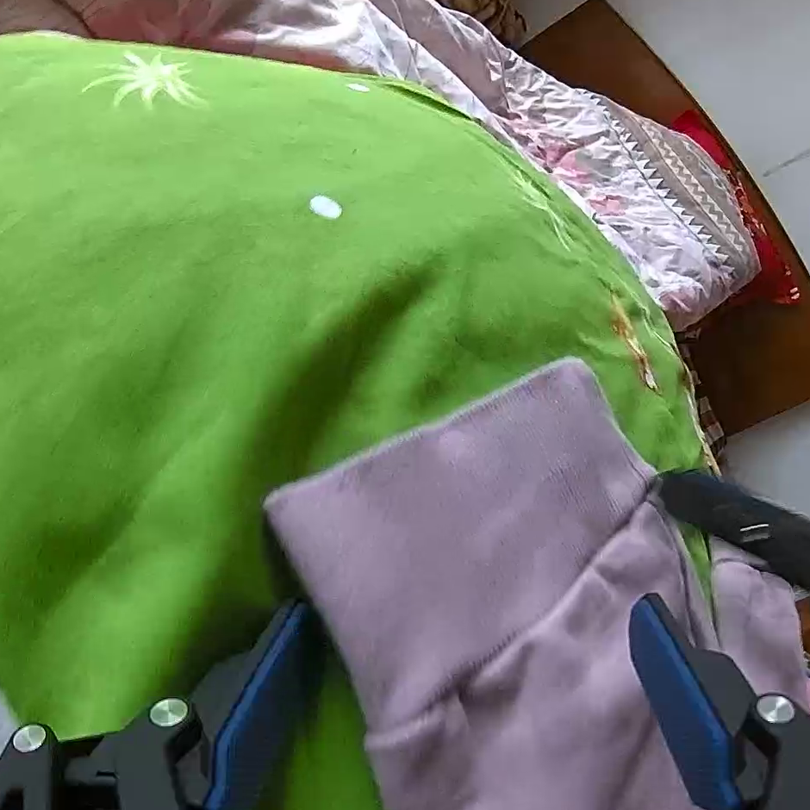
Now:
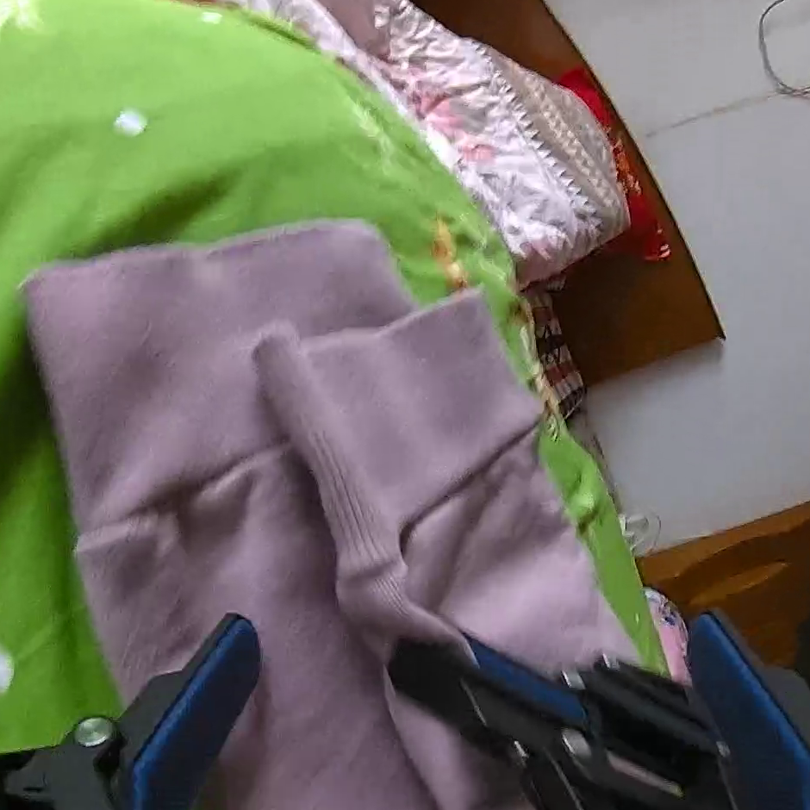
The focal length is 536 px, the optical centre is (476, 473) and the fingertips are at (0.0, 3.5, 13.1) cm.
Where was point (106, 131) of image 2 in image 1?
[300, 217]
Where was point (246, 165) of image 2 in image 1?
[448, 252]
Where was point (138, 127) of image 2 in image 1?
[334, 213]
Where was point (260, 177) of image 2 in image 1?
[462, 264]
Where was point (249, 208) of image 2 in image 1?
[459, 298]
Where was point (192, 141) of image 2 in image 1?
[392, 229]
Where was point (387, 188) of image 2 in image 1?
[569, 267]
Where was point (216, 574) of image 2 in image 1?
[496, 739]
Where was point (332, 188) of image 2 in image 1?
[525, 270]
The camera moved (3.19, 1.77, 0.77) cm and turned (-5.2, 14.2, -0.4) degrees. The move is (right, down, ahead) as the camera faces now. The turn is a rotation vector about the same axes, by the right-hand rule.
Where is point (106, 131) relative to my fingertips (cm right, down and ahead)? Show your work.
Match in image 1: (300, 217)
Lens distortion: too large to triangulate
Depth ≈ 11.6 cm
Right of the camera ≈ -12.2 cm
Down from the camera ≈ -11.2 cm
From the fingertips = (right, down, depth) − fingertips = (-12.2, -11.2, 11.6) − (0.0, 3.5, 13.1) = (-12.2, -14.7, -1.5) cm
Between the fingers? no
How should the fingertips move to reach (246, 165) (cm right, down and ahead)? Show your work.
Match in image 1: (448, 252)
Lens distortion: too large to triangulate
Depth ≈ 16.8 cm
Right of the camera ≈ -8.9 cm
Down from the camera ≈ -11.9 cm
From the fingertips = (right, down, depth) − fingertips = (-8.9, -11.9, 16.8) − (0.0, 3.5, 13.1) = (-8.9, -15.4, 3.7) cm
Between the fingers? no
